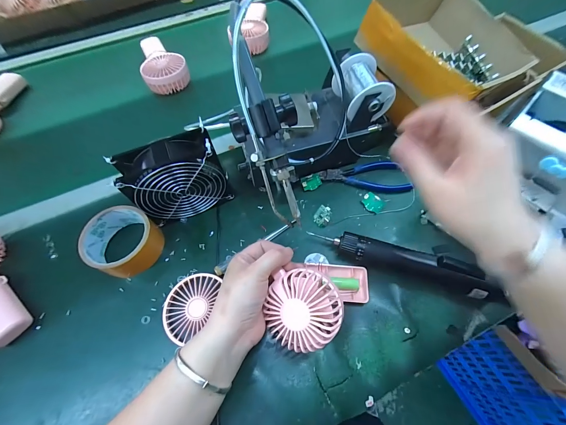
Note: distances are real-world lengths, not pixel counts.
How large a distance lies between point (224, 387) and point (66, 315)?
0.783 feet

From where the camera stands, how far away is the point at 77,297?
347 millimetres

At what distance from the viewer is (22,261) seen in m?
0.37

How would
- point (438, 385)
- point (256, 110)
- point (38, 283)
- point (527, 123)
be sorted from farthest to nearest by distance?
point (438, 385) → point (38, 283) → point (527, 123) → point (256, 110)

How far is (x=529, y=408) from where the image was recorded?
0.65 metres

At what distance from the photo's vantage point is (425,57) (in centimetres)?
34.3

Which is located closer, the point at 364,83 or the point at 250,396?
the point at 250,396

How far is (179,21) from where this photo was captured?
0.69m

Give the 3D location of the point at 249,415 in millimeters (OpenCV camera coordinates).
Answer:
(-37, 223, 288)

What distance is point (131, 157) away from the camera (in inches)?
12.83

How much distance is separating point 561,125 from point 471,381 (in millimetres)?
838

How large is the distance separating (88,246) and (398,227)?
42.6cm

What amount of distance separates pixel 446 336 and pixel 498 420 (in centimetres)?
77.2

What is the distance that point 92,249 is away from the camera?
1.140 ft

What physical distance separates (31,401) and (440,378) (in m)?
1.07

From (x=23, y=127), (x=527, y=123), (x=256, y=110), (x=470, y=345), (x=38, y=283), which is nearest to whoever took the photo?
(x=256, y=110)

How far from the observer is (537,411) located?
2.063 feet

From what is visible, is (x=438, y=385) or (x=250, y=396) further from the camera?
(x=438, y=385)

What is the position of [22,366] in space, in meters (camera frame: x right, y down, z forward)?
(-0.313, 0.185, 0.315)

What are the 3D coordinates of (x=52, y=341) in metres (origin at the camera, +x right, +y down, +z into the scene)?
(-0.285, 0.160, 0.324)

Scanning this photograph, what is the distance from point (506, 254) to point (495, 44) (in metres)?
0.42

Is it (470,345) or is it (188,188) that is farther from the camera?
(470,345)

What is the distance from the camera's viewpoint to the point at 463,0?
43.9 centimetres
